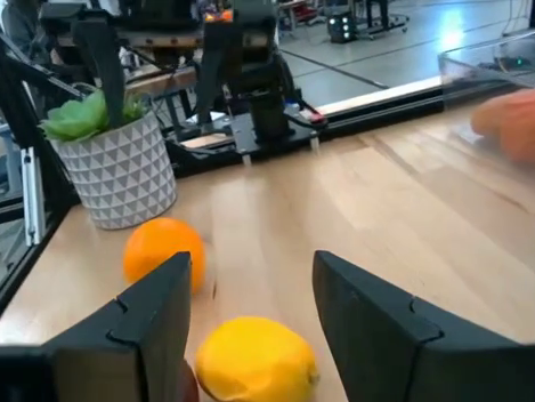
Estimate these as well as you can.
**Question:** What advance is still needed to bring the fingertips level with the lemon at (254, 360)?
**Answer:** 66 mm more.

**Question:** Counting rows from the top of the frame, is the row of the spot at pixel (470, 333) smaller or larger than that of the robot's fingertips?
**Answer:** The row number is larger for the spot at pixel (470, 333).

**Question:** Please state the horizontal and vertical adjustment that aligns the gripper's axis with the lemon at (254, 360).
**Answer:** Shift 8 mm right and 99 mm down.

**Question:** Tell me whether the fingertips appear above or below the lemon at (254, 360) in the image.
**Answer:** The fingertips appear above the lemon at (254, 360) in the image.

